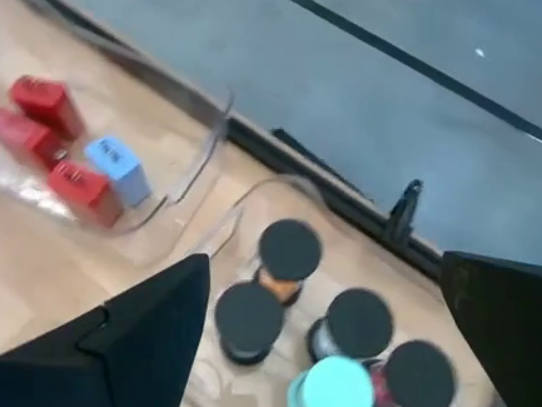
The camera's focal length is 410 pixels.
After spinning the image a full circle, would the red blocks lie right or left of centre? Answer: Left.
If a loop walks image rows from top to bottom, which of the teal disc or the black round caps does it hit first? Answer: The black round caps.
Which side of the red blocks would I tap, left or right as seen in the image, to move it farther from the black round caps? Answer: Right.
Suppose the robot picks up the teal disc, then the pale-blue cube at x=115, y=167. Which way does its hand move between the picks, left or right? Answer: Left.
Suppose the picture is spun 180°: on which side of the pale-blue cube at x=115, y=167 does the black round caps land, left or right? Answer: Left.
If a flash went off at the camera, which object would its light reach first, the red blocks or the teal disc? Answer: The teal disc.
